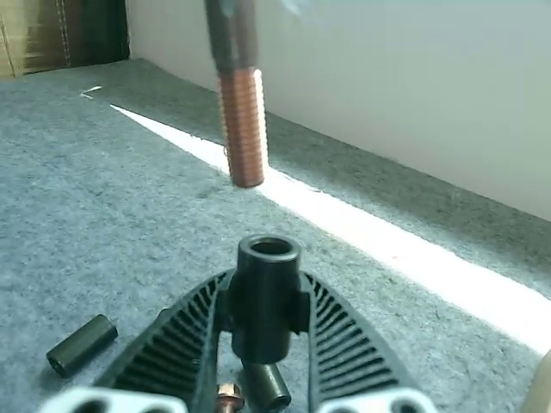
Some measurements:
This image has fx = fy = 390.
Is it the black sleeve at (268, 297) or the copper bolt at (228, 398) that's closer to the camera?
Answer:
The black sleeve.
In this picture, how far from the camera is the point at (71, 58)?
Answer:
669 mm.
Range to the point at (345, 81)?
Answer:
489 mm.
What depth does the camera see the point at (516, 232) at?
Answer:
387 mm.
